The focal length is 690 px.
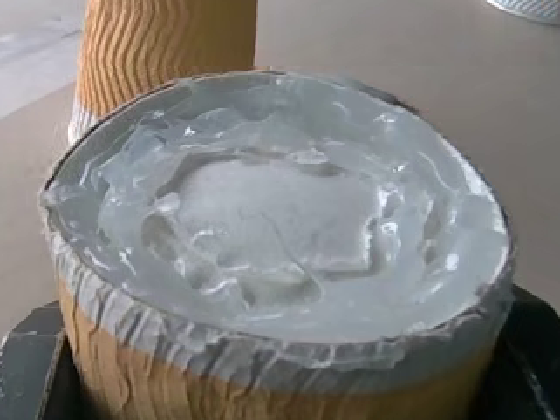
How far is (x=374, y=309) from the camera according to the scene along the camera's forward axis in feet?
0.221

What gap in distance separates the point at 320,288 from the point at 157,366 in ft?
0.059

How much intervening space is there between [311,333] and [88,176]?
0.035 m

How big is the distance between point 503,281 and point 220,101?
1.78 inches

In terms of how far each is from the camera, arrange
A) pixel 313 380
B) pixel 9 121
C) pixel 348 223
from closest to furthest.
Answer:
1. pixel 313 380
2. pixel 348 223
3. pixel 9 121

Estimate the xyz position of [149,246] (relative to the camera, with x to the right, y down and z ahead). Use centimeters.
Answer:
(-1.4, 0.4, 7.1)

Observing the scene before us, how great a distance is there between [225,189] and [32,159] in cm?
19.2

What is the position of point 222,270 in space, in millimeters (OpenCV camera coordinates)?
(-6, 6, 70)

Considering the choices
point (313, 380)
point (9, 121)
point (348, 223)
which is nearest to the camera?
point (313, 380)

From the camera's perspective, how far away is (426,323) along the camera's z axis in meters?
0.066

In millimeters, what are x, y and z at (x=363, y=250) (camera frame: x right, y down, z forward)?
(9, 4, 76)

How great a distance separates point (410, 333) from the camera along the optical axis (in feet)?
0.209

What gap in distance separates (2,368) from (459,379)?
0.048m

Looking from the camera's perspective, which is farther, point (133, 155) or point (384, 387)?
point (133, 155)

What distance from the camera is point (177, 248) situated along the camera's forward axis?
72 millimetres

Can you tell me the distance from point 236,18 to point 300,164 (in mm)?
155

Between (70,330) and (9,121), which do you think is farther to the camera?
(9,121)

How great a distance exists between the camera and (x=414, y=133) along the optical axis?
0.095 m

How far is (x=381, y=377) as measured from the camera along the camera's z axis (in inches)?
2.42

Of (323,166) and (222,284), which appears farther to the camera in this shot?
(323,166)

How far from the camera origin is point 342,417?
0.203ft

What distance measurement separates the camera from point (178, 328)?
6.1 cm

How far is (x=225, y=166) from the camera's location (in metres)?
0.087
